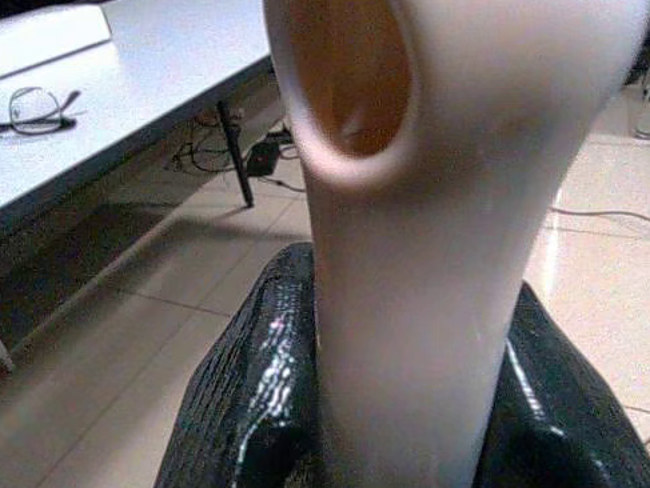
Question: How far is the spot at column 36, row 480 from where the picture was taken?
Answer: 99.8 cm

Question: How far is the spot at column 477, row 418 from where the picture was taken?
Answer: 5.9 cm

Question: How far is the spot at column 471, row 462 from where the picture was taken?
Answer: 6.3 cm

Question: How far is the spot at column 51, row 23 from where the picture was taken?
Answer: 78.2 cm

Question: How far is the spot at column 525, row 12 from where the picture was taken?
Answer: 4.7 cm

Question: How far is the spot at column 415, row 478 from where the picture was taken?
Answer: 6.2 cm

